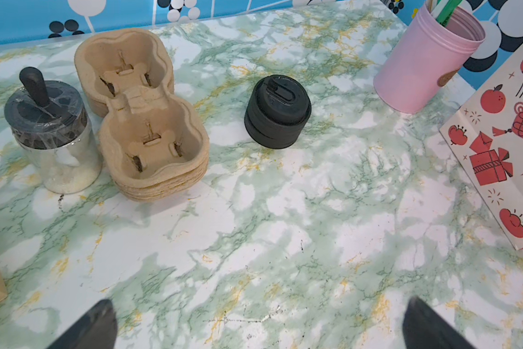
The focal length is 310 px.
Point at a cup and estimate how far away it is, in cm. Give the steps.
Pixel: (433, 50)
Opposite edges: (400, 38), (452, 76)
Size in the image = √((452 - 400)² + (76 - 38)²) = 64 px
Physical size ≈ 10.1 cm
Depth = focal length · physical size / size in the image = 310 · 10.1 / 64 = 48.9 cm
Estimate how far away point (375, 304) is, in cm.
36.6
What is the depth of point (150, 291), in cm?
32.1
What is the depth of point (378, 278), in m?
0.39
